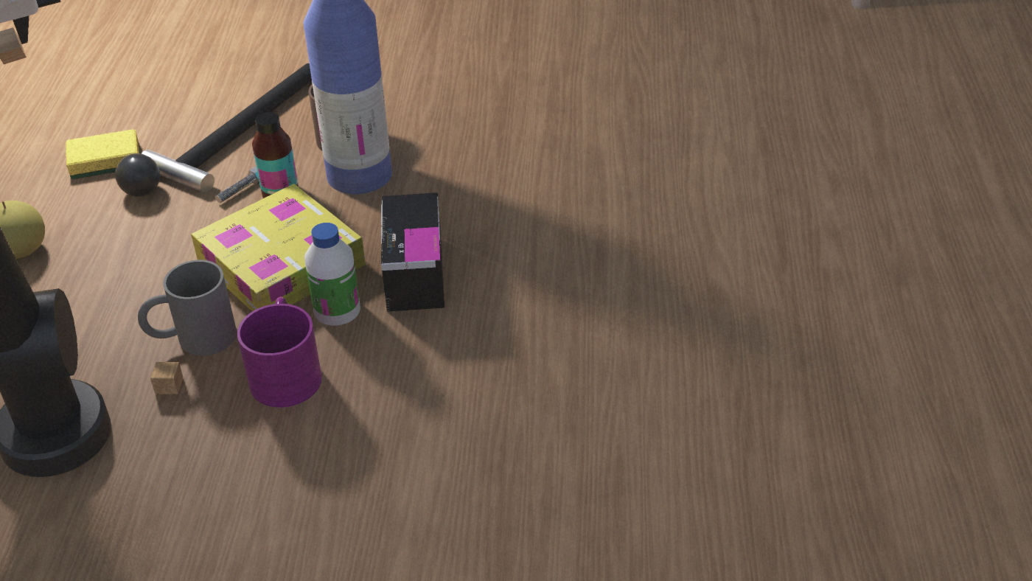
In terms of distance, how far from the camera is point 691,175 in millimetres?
1637

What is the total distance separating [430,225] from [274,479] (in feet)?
1.186

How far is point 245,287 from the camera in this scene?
4.694ft

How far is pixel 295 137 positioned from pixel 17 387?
62.4 centimetres

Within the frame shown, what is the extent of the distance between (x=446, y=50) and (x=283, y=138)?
41.7 centimetres

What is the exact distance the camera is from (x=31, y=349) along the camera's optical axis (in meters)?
1.175

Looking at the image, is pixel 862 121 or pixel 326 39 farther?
pixel 862 121

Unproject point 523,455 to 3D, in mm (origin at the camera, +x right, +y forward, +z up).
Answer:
(7, 1281, -172)

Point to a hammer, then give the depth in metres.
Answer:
(225, 135), 1.692 metres

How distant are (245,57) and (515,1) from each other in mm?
446

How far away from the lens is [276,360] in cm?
129.1

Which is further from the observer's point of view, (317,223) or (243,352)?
(317,223)

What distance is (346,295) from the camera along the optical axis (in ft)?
4.628

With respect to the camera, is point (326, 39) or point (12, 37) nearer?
point (12, 37)

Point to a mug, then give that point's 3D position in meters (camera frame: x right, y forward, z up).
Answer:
[284,369], at (-0.246, 1.301, -0.083)

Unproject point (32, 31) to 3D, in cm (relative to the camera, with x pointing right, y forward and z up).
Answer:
(-77.2, 195.5, 41.3)

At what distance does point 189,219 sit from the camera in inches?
62.51

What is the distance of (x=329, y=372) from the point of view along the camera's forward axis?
137.6 centimetres

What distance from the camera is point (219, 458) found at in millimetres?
1286
